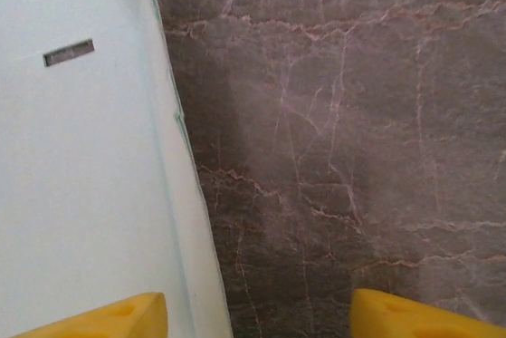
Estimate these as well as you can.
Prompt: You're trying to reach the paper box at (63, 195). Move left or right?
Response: left

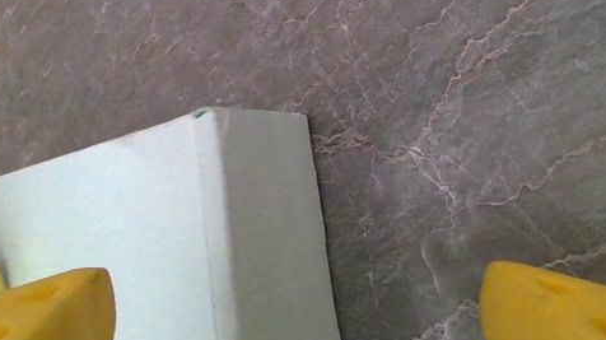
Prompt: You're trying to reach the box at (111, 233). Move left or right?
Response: left

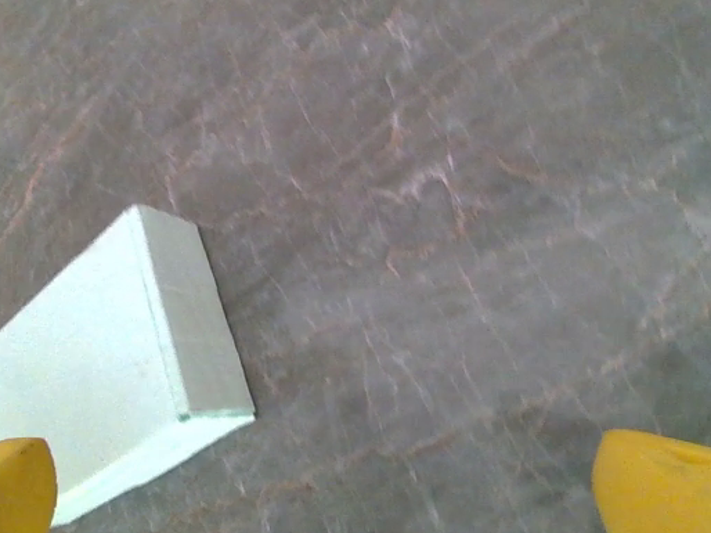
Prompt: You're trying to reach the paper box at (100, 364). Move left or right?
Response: left

